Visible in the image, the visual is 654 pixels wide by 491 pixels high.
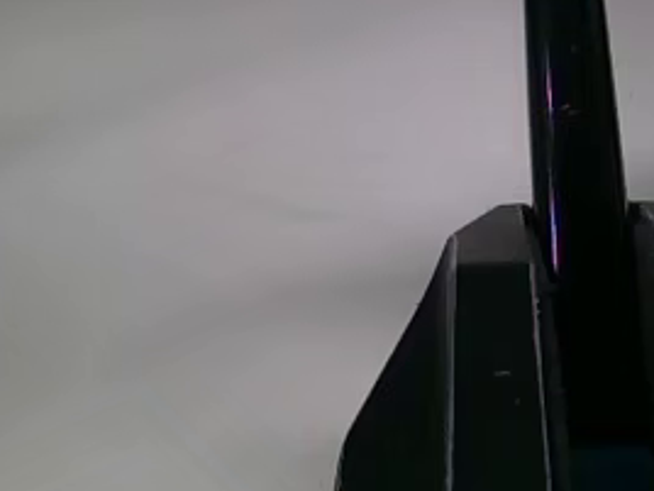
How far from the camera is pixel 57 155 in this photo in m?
0.196

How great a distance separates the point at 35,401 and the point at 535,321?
0.124 meters

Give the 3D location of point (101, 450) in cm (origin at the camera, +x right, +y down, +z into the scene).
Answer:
(-3.8, 3.5, 17.1)

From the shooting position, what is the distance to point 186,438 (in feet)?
0.561

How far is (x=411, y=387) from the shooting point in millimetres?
70

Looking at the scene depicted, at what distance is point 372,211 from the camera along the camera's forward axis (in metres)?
0.189

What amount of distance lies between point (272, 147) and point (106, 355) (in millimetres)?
51

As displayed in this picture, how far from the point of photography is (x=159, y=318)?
18.1 cm

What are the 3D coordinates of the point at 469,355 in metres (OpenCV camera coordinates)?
(0.010, 0.008, 0.070)

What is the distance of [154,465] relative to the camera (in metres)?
0.169

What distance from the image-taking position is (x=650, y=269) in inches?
3.22

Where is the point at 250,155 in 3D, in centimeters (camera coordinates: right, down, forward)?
(-1.5, -1.8, 19.4)

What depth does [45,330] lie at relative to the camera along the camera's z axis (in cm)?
18.1

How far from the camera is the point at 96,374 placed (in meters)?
0.176
